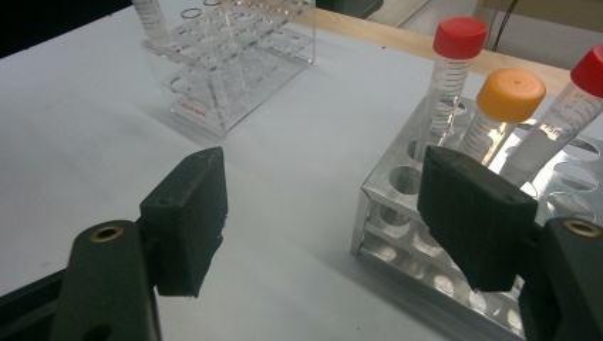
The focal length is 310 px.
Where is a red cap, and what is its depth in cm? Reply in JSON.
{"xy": [461, 31], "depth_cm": 13.4}
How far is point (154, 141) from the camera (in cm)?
28.9
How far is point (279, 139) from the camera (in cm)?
28.5
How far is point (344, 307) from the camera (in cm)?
18.8
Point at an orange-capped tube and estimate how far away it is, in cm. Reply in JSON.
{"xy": [511, 94], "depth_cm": 11.3}
